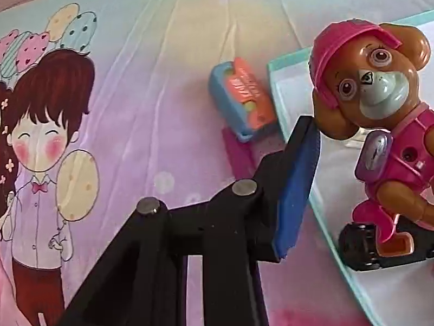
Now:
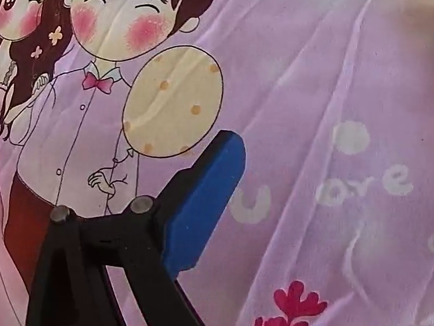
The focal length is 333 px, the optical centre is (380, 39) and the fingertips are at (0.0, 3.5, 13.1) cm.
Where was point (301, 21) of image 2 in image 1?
[128, 115]
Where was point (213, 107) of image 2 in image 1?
[96, 183]
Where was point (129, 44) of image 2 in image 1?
[48, 158]
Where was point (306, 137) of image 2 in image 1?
[141, 188]
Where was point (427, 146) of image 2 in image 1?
[209, 177]
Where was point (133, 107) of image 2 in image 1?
[60, 195]
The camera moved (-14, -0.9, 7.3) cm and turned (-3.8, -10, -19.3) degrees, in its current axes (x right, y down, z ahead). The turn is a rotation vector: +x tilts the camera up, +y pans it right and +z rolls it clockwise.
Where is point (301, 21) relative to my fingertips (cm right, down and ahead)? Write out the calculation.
In image 1: (128, 115)
Lens distortion: too large to triangulate
Depth: about 18.9 cm
Right of the camera = (x - centre x) * depth / focal length = (301 - 380) * 18.9 / 333 = -4.5 cm
Down from the camera = (y - centre y) * depth / focal length = (21 - 39) * 18.9 / 333 = -1.0 cm
Offset = (right, down, depth) - fingertips = (-4.5, -1.0, 18.9) - (0.0, 3.5, 13.1) = (-4.5, -4.5, 5.8) cm
Between the fingers? no
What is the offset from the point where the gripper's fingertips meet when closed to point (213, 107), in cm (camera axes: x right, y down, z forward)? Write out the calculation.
In image 1: (96, 183)
Lens distortion: too large to triangulate
Depth: about 15.3 cm
Right of the camera: about -8.6 cm
Down from the camera: about 3.5 cm
Offset = (right, down, depth) - fingertips = (-8.6, 3.5, 15.3) - (0.0, 3.5, 13.1) = (-8.6, 0.0, 2.2) cm
Between the fingers? no
